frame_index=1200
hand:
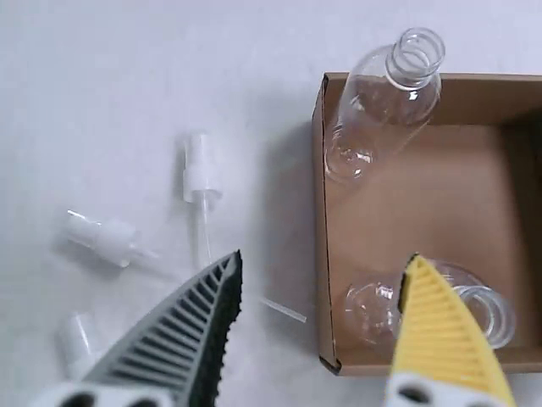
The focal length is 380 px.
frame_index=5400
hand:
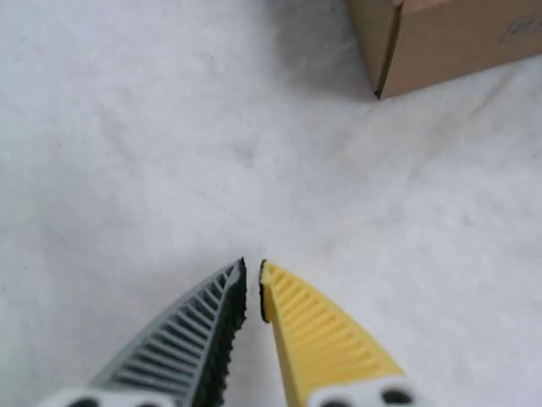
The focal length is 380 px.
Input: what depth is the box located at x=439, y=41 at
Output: around 11.8 centimeters
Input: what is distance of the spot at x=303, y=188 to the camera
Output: around 14.9 centimeters
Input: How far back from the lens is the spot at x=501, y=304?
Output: around 13.5 centimeters
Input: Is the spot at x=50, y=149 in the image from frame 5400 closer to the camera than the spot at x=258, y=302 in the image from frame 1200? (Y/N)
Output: Y
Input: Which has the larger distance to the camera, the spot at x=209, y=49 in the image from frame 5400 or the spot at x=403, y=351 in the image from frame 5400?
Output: the spot at x=209, y=49 in the image from frame 5400
